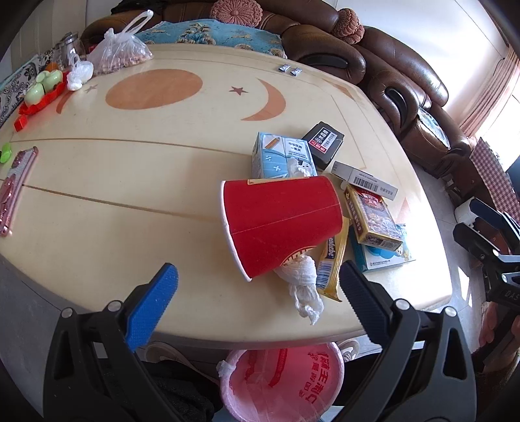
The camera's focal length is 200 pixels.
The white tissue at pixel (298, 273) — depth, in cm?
16.0 cm
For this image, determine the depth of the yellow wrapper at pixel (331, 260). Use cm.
18.3 cm
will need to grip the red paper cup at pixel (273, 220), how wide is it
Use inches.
3.4 in
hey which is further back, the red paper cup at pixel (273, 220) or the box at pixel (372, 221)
the box
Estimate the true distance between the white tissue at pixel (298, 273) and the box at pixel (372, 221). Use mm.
107 mm
